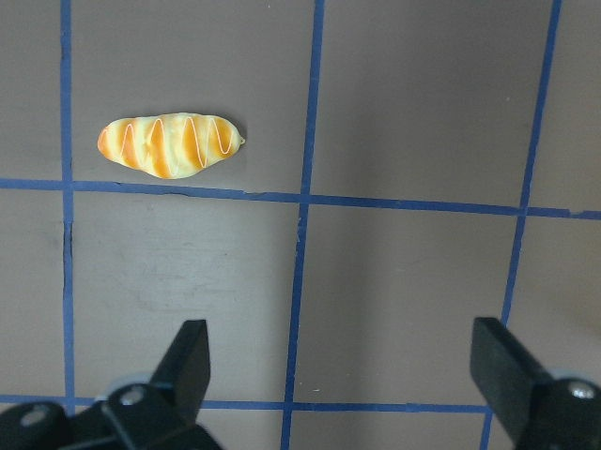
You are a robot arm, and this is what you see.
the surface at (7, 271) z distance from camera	45.7 centimetres
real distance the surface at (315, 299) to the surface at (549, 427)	40.3 centimetres
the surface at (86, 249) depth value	45.8 centimetres
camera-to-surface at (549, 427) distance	8.3 centimetres
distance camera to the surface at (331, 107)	44.6 centimetres
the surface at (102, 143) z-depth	42.4 centimetres
